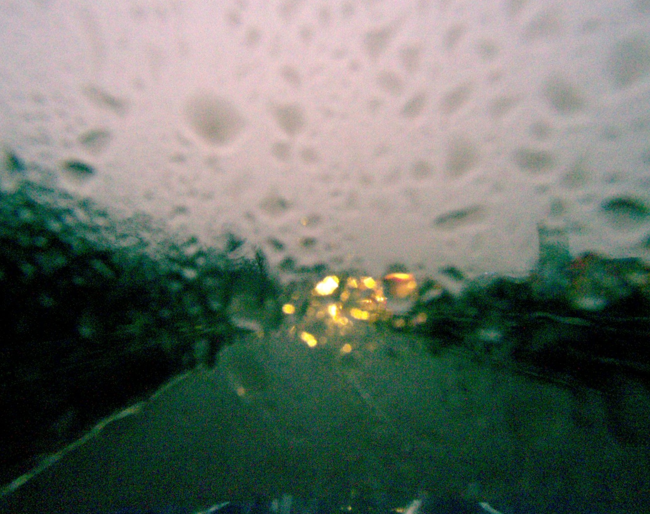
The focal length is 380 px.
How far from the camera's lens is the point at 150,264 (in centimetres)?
6157

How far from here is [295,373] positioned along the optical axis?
9.14m

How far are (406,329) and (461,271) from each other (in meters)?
19.7

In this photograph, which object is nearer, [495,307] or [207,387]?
[207,387]

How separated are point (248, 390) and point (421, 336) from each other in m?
11.7

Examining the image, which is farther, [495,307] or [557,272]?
[557,272]

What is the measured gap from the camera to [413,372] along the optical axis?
925cm

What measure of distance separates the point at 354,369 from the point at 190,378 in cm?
415

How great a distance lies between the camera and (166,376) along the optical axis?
8805 mm

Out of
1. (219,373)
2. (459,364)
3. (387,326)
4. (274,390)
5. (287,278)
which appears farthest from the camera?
(387,326)

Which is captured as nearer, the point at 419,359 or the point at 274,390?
the point at 274,390

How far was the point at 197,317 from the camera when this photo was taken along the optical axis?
52.6 m

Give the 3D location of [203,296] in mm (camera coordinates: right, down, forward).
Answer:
(-20072, 6488, 61008)

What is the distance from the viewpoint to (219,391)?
717cm

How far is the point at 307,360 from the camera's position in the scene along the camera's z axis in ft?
38.0

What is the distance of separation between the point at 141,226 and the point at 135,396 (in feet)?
213

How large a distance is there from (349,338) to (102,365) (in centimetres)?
1282

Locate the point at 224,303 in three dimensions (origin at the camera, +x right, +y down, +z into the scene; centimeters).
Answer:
(-1810, 820, 6616)

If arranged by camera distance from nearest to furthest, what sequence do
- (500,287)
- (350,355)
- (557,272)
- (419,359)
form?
1. (419,359)
2. (350,355)
3. (500,287)
4. (557,272)

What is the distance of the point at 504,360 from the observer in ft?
33.8

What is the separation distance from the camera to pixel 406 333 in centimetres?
1933

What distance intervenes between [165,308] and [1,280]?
619 inches

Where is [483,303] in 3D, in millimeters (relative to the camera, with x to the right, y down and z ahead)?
(19489, 5952, 49410)
